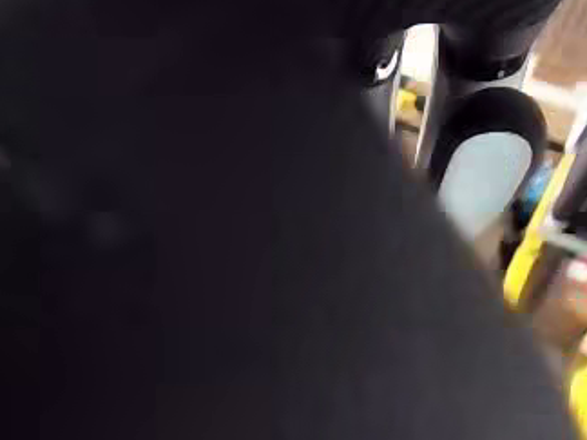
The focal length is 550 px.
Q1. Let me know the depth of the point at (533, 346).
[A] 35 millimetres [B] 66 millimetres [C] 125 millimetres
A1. [B]

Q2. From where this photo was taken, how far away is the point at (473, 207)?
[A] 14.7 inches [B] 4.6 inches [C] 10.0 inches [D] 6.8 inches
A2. [B]

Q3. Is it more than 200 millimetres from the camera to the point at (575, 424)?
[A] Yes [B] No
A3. [B]

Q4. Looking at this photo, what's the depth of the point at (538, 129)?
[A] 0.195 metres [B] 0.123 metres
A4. [B]

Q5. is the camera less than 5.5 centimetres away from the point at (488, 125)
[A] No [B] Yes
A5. [A]

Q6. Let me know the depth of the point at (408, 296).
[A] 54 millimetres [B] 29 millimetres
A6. [A]

